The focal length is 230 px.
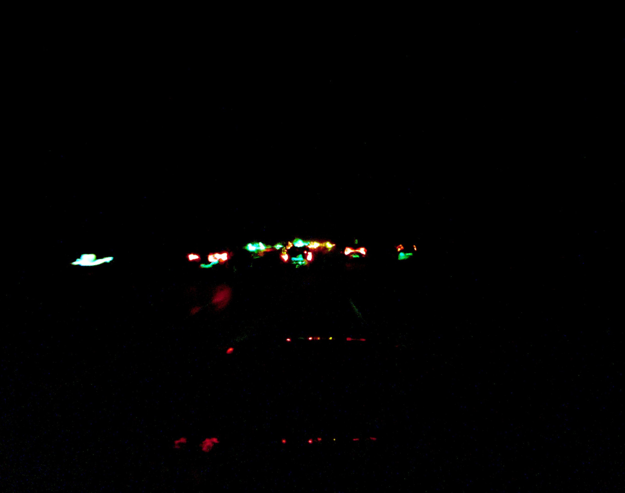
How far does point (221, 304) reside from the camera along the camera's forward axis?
19.2 ft

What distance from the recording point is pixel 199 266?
28.3ft

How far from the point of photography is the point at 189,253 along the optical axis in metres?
8.64

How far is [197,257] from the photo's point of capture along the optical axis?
28.5 ft

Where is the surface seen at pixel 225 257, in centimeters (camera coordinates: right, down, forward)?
(-351, 46, 897)

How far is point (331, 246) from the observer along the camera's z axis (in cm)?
6793

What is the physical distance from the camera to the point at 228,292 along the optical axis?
729 cm

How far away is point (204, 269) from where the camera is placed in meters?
8.63

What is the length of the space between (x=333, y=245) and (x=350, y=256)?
50.6m

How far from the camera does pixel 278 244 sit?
1139cm

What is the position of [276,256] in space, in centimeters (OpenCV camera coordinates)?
(-199, 53, 1154)

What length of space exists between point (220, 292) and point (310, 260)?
517cm

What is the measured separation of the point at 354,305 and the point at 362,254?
12.3 meters

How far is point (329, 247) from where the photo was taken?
6793 cm

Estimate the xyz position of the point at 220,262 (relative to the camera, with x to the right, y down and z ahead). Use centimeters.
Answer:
(-366, 64, 893)
